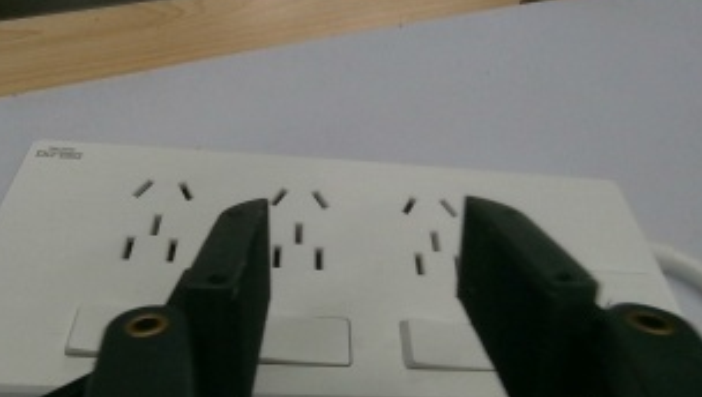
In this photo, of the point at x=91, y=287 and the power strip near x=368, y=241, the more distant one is the power strip near x=368, y=241.
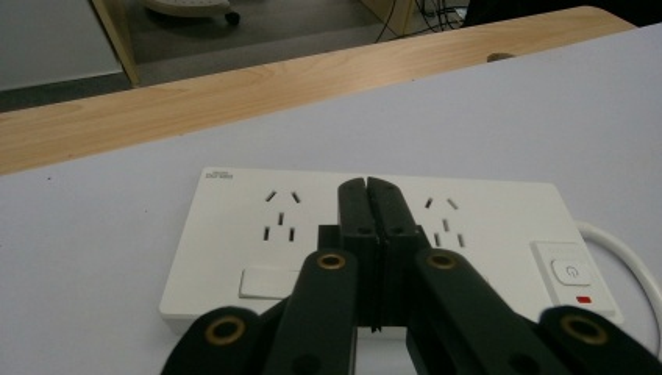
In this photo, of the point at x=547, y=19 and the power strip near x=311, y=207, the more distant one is the point at x=547, y=19.
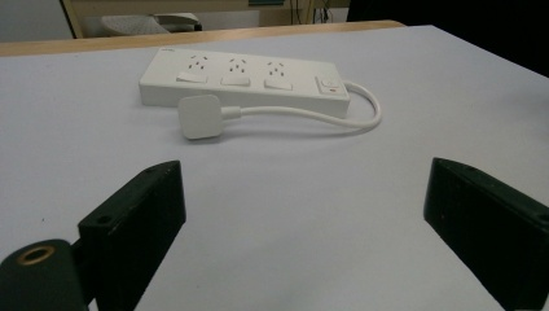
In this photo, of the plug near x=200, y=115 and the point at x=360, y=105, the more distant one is the point at x=360, y=105.
